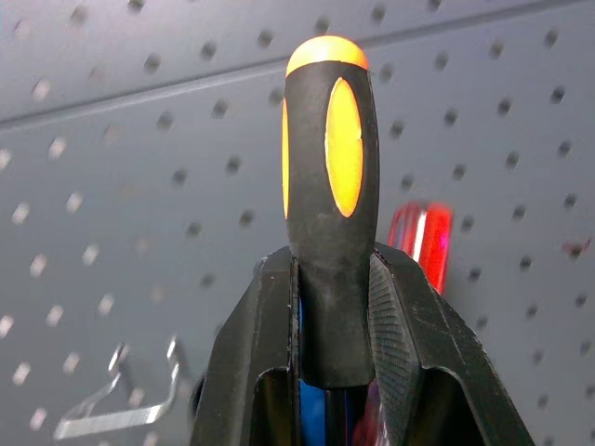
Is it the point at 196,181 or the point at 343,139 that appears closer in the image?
the point at 343,139

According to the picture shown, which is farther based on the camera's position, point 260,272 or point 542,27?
point 542,27

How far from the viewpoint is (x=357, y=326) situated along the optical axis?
0.086m

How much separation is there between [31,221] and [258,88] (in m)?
0.134

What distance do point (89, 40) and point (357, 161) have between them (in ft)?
0.544

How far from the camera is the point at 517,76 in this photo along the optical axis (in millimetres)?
186

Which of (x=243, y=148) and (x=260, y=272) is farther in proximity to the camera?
(x=243, y=148)

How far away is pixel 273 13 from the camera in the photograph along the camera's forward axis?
7.01 inches

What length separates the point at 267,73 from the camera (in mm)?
182

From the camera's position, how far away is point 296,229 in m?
0.089

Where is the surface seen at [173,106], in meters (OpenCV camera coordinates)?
(-0.060, -0.060, 0.183)

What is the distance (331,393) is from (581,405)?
21.3 centimetres

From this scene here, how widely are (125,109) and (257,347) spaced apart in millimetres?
163

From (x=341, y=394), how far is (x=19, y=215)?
0.607 ft

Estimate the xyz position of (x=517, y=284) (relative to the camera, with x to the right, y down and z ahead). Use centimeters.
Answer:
(12.3, 3.2, 19.9)

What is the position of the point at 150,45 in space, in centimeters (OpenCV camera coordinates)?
(-7.1, -8.9, 17.9)

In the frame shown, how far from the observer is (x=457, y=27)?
0.180 m

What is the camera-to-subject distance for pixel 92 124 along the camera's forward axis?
0.597ft

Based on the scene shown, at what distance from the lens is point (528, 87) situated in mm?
187

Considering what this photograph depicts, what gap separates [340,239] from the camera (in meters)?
0.085

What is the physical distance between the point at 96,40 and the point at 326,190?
0.162 m
